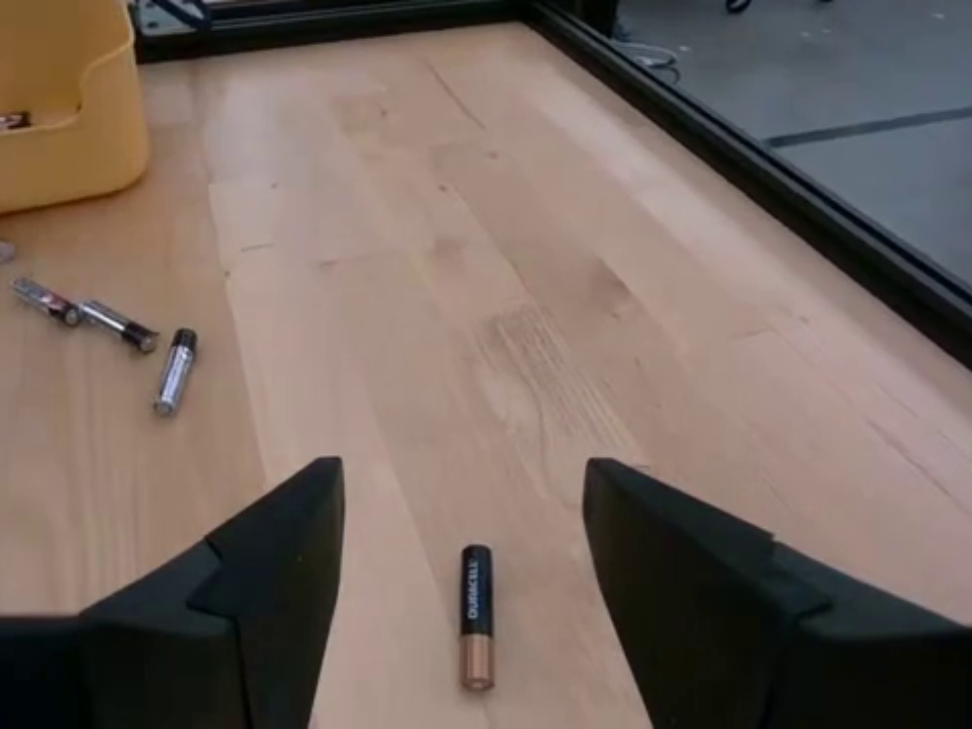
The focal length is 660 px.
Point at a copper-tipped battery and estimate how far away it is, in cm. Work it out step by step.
Position in the image: (476, 555)
Opposite edges: (476, 545), (476, 689)
Apparent size = 689 - 545 = 144 px
True size ≈ 4.5 cm
Distance from the camera = focal length · true size / apparent size = 660 · 4.5 / 144 = 20.6 cm
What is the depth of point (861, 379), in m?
0.285
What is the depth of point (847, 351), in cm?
29.9
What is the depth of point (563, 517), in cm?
23.5
